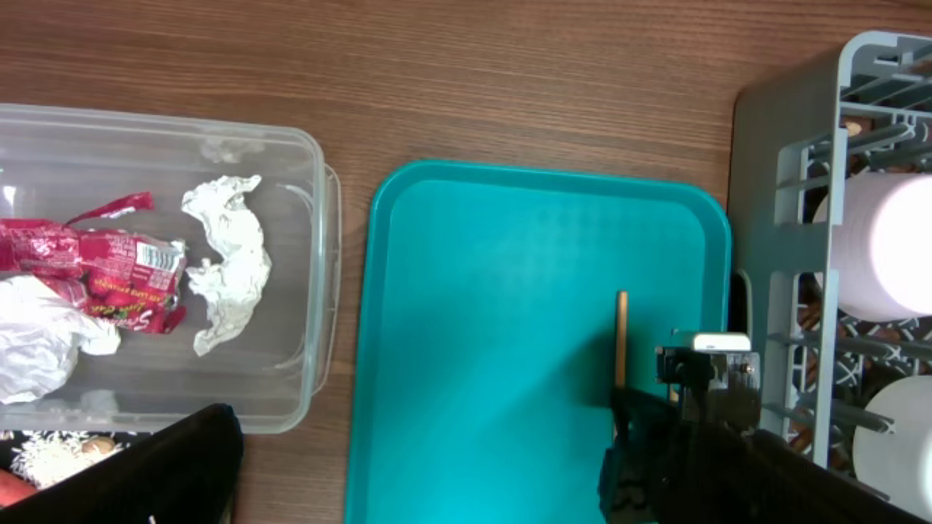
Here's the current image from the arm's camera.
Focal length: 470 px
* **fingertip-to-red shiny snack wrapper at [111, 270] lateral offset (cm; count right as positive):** -26.5
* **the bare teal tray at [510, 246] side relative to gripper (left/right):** right
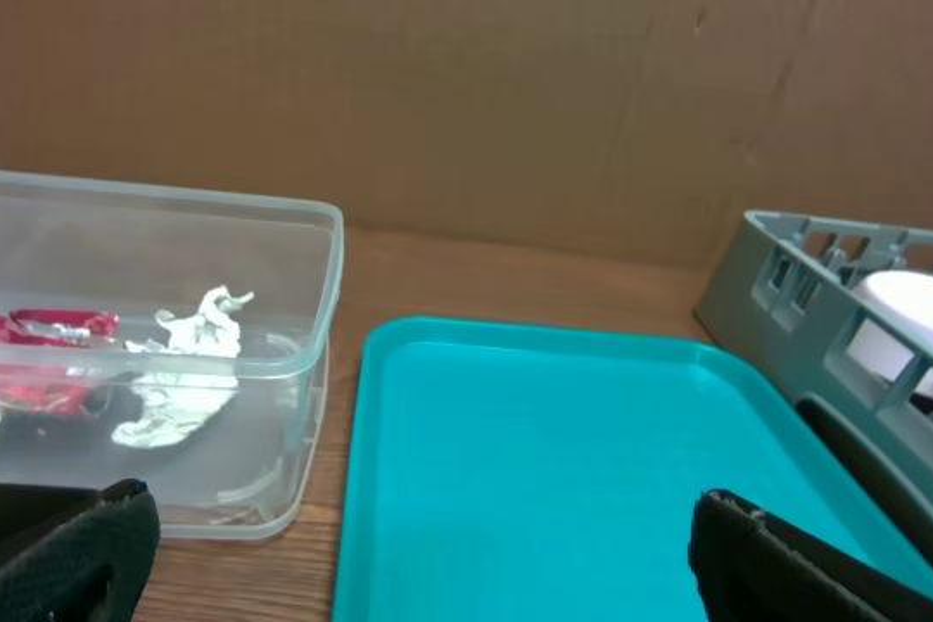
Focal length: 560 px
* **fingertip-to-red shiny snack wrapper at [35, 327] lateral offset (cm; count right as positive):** -24.0
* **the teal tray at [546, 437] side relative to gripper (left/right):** right
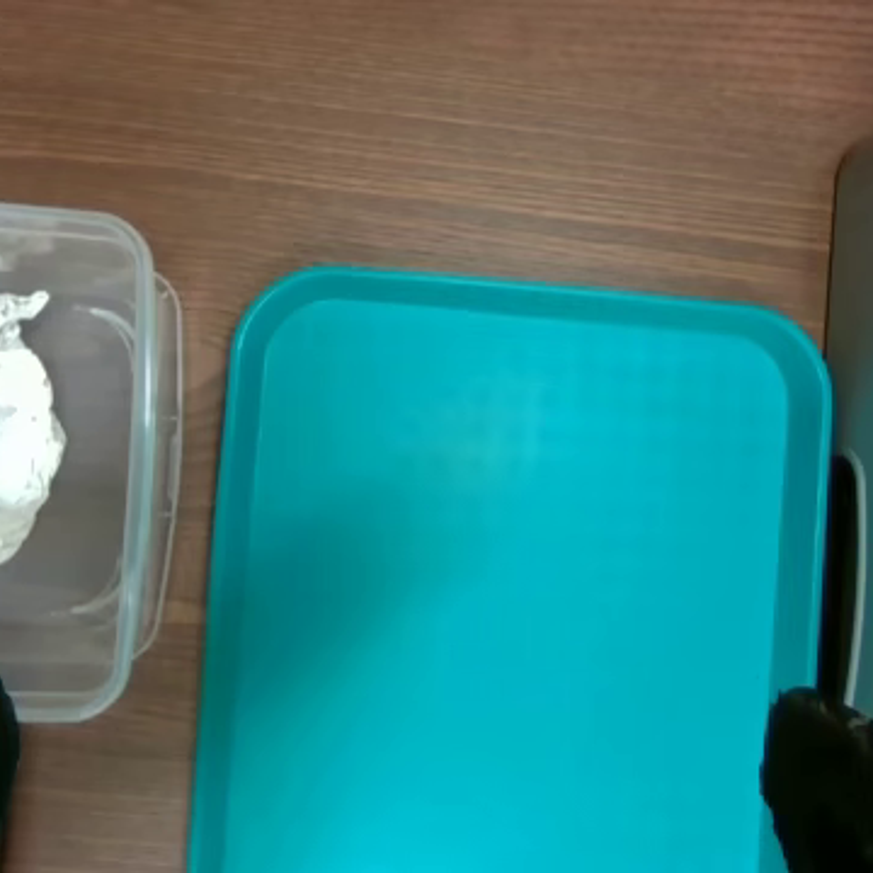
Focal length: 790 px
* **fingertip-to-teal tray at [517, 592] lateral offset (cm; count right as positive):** 6.3
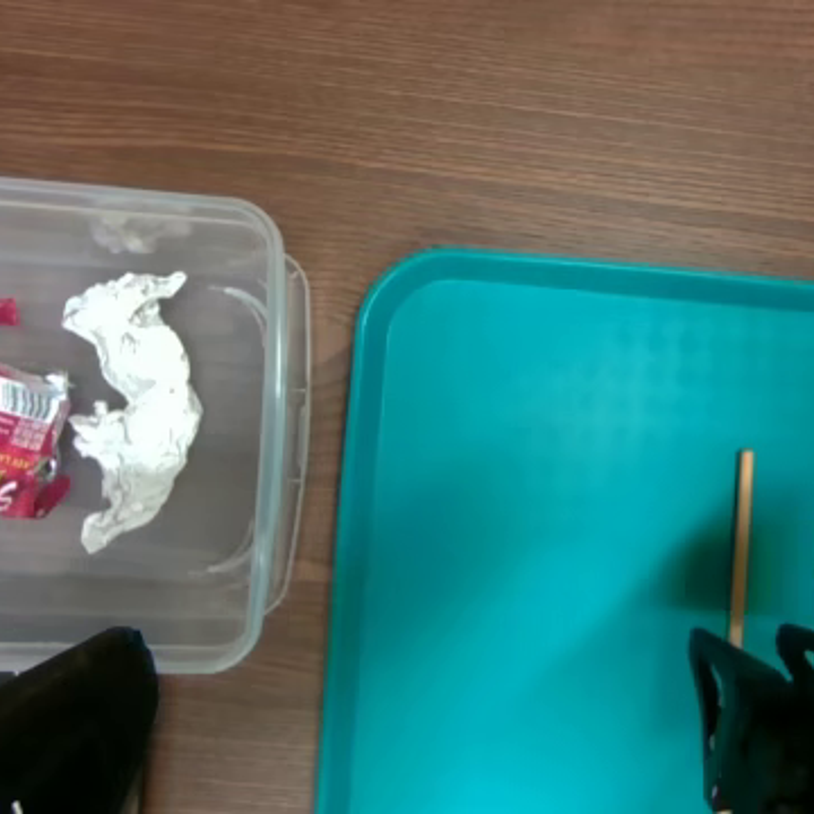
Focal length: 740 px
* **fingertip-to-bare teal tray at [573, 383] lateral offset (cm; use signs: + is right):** 3.5
